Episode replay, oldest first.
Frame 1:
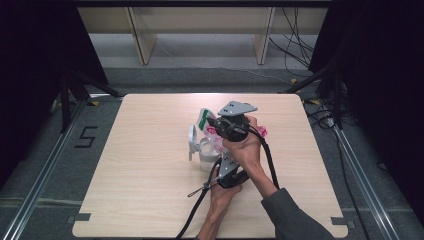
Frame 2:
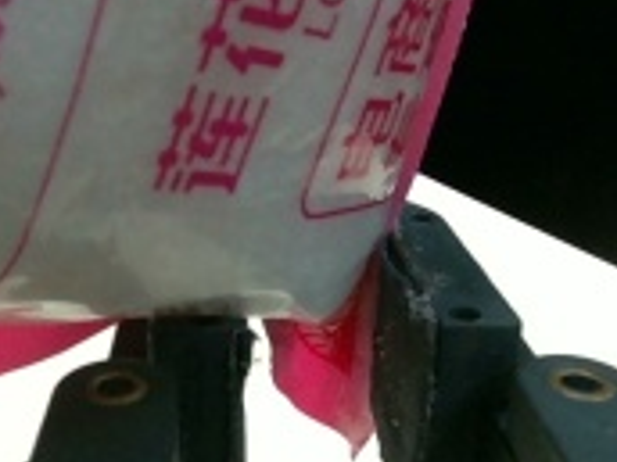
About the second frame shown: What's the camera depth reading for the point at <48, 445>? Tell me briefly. Looks like 6.1 cm.
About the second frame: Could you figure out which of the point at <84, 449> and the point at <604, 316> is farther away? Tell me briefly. The farther one is the point at <604, 316>.
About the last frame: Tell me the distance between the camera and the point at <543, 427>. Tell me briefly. Estimated at 6.9 cm.
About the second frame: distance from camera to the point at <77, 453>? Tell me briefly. Depth: 6.1 cm.
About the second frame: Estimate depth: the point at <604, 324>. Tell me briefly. Looks like 30.6 cm.
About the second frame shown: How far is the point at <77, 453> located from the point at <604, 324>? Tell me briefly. Best guess: 27.8 cm.
